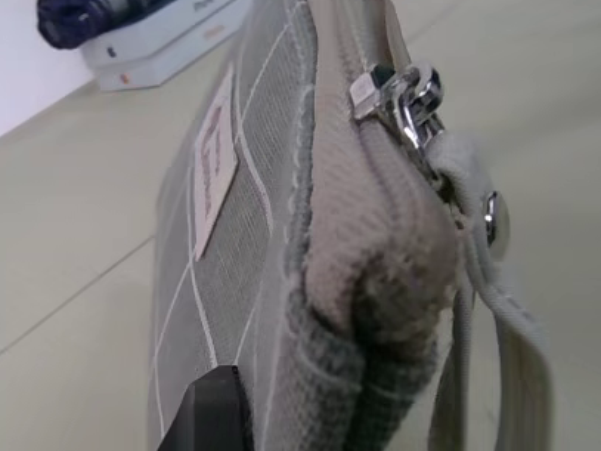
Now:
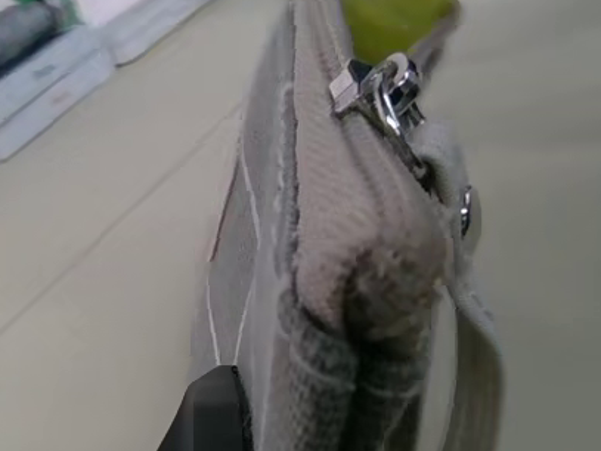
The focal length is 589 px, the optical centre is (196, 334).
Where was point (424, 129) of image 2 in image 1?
on the gripper
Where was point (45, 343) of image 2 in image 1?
hidden
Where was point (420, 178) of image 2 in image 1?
on the gripper
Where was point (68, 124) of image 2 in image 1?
[220, 57]
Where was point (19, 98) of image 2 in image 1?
[178, 27]
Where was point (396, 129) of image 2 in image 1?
on the gripper
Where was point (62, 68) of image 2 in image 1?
[220, 2]
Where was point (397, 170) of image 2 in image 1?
on the gripper
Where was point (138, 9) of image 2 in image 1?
out of view
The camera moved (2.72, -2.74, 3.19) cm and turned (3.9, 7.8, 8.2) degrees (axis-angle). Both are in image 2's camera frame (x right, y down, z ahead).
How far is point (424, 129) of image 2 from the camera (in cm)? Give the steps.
Match in image 1: it moves with the camera, so can't triangulate
Estimated depth ≈ 7.0 cm
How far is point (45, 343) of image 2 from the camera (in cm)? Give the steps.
Match in image 1: hidden, so can't triangulate
Estimated depth ≈ 25.4 cm
